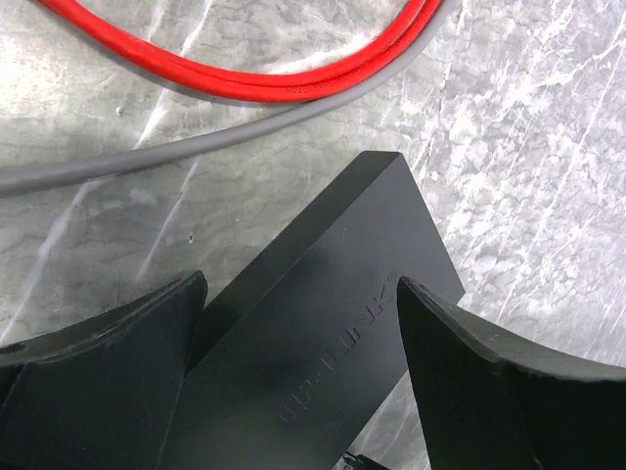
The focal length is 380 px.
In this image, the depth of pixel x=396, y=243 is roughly 0.178 m.
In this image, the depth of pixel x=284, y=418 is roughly 0.161 m.
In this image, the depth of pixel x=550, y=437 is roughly 0.057 m.
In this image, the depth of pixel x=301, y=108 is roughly 0.159 m.
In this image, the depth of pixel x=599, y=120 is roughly 0.330 m.
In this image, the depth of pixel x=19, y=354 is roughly 0.071 m.
